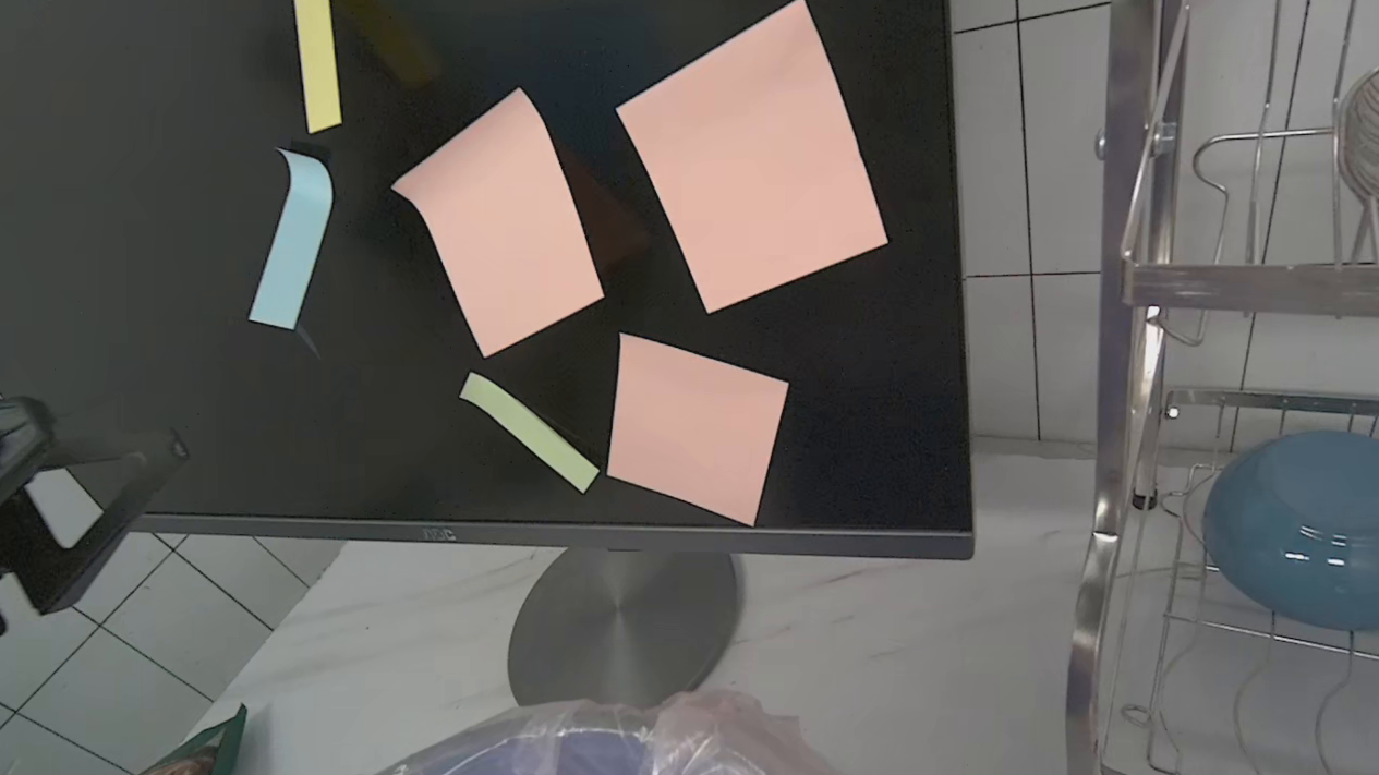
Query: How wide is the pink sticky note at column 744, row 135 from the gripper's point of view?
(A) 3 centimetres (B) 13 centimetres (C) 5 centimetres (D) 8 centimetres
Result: (D) 8 centimetres
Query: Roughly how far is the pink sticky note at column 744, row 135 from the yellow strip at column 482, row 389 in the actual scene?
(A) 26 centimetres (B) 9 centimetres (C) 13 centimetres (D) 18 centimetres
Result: (D) 18 centimetres
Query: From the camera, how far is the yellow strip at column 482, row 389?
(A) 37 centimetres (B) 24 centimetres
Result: (A) 37 centimetres
